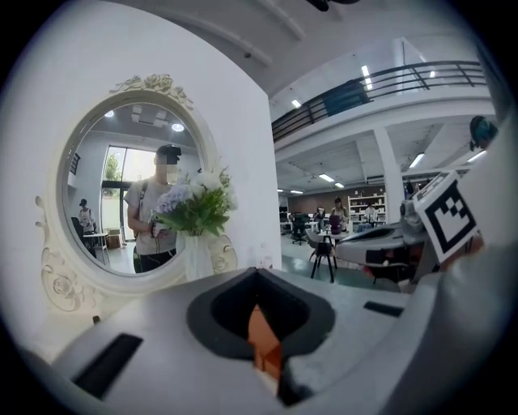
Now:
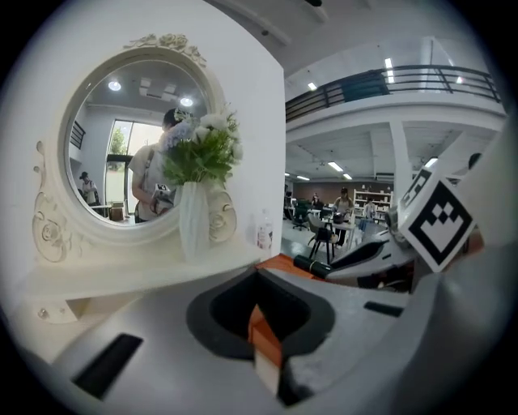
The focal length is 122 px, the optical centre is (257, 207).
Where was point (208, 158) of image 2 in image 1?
[206, 216]
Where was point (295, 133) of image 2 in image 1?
[284, 151]
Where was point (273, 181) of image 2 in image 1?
[267, 214]
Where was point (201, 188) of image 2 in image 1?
[203, 240]
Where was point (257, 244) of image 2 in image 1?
hidden
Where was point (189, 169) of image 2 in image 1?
[190, 226]
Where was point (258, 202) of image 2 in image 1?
[256, 235]
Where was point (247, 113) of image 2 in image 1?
[237, 152]
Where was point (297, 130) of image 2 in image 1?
[286, 149]
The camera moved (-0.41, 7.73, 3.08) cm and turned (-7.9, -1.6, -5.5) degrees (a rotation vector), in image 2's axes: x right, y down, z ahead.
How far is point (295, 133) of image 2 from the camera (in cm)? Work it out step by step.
In image 1: (284, 151)
Lens distortion: too large to triangulate
Estimated depth ≈ 265.4 cm
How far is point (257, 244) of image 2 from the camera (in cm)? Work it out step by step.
In image 1: hidden, so can't triangulate
Estimated depth ≈ 49.0 cm
